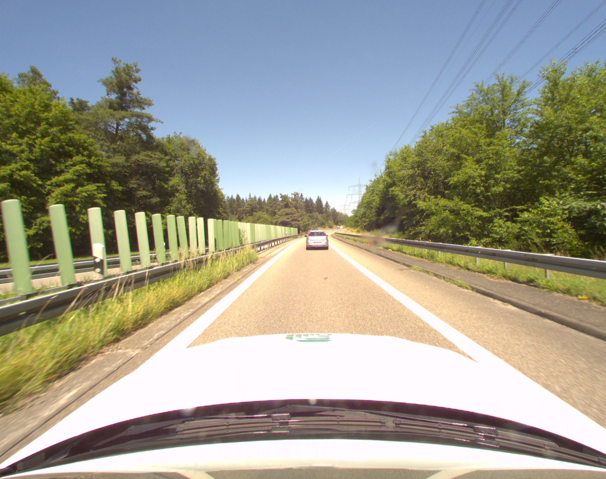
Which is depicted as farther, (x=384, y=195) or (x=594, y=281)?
(x=384, y=195)

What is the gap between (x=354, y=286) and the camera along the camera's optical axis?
7501mm

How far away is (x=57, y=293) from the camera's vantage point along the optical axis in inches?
150

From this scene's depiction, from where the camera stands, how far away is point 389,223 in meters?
45.3

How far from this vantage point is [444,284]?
25.2ft

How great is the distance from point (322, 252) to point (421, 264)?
8524 millimetres

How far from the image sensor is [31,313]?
11.0ft

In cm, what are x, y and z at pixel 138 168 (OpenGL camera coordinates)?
(-1848, 789, -3181)

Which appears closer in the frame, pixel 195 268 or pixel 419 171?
pixel 195 268

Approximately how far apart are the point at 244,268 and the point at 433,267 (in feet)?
22.6

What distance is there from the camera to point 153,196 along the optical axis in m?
35.4

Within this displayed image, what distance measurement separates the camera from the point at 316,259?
14.2 m

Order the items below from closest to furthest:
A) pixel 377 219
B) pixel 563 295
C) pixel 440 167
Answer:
pixel 563 295, pixel 440 167, pixel 377 219

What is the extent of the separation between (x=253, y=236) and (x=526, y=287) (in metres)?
14.1

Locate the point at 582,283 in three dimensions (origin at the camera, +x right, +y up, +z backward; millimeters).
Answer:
(5296, -810, -5434)

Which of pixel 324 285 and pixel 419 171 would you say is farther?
pixel 419 171

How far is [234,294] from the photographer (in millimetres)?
7061

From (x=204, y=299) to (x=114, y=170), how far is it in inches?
1142

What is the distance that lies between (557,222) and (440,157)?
40.3 feet

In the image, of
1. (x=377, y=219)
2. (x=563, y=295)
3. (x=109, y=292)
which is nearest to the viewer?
(x=109, y=292)

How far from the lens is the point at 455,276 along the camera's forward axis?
7926 mm

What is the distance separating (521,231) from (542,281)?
1017cm

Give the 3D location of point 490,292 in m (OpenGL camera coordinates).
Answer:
(4.06, -1.13, -6.23)
